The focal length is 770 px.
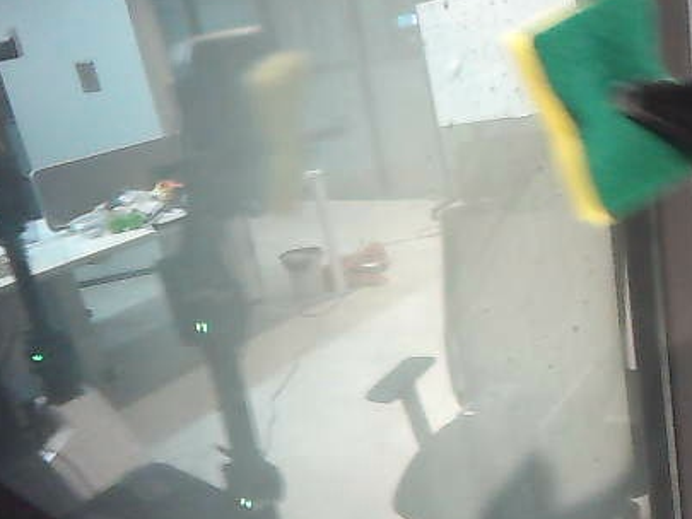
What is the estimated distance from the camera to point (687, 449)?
2.598 feet

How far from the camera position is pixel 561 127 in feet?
1.259

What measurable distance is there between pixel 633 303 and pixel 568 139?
0.444 meters

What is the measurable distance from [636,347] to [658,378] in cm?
3.9

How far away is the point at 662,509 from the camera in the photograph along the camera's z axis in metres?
0.837

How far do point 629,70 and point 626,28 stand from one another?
20 mm

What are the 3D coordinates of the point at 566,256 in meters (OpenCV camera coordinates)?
(0.219, -0.003, 0.761)

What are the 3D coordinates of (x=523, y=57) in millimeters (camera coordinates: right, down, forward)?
(86, -98, 378)

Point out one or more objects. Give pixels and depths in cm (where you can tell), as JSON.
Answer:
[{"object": "dark vertical frame bar", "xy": [653, 395], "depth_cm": 79.5}, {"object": "glass", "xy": [337, 309]}]

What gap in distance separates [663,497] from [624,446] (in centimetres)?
7.8

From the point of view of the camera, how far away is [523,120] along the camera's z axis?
2.375 feet

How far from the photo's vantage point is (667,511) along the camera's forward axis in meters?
0.835

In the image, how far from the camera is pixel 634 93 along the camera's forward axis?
37.5cm

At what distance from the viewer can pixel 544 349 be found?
800mm

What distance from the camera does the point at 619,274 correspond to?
771mm
